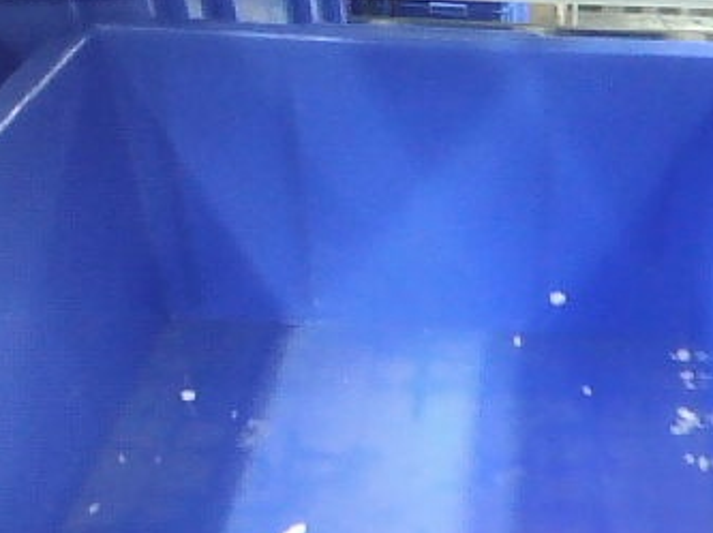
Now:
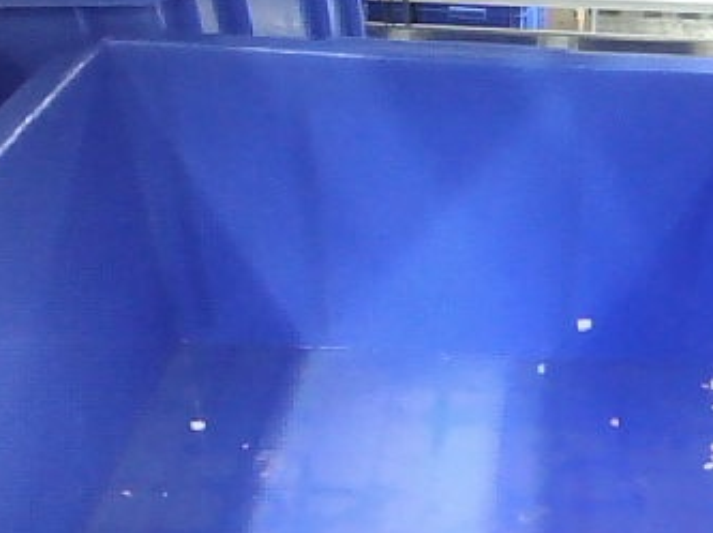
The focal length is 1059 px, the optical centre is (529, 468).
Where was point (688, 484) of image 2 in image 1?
[656, 447]
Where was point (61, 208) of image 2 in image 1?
[56, 186]
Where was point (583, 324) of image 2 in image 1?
[556, 298]
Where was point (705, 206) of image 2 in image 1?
[671, 185]
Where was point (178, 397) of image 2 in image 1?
[169, 369]
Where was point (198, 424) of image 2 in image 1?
[188, 394]
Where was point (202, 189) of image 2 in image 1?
[189, 169]
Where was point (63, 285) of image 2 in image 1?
[58, 259]
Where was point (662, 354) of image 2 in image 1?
[632, 328]
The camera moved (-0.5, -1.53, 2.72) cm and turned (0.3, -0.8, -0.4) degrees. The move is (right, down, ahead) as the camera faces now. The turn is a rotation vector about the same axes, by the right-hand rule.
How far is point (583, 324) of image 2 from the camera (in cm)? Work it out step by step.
In image 1: (556, 298)
Lens distortion: small
With the camera's turn undone = (556, 298) rotated by (-0.3, 0.8, 0.4) degrees = (572, 304)
Shift in y = 304 − 324 = -20 px
Pixels from centre = 304 − 468 = -164 px
Depth = (focal length × move down − pixels from centre × move ahead) ÷ shift = (1059 × (-1.53) − (-164) × 2.72) ÷ (-20) = (-1620.27 − (-446.08)) ÷ (-20) = -1174.19 ÷ (-20) = 58.7 cm
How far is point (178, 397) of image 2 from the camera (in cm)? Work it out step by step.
In image 1: (169, 369)
Lens distortion: small
With the camera's turn undone = (169, 369) rotated by (-0.3, 0.8, 0.4) degrees = (186, 373)
Shift in y = 373 − 397 = -24 px
Pixels from centre = 373 − 468 = -95 px
Depth = (focal length × move down − pixels from centre × move ahead) ÷ shift = (1059 × (-1.53) − (-95) × 2.72) ÷ (-24) = (-1620.27 − (-258.4)) ÷ (-24) = -1361.87 ÷ (-24) = 56.7 cm
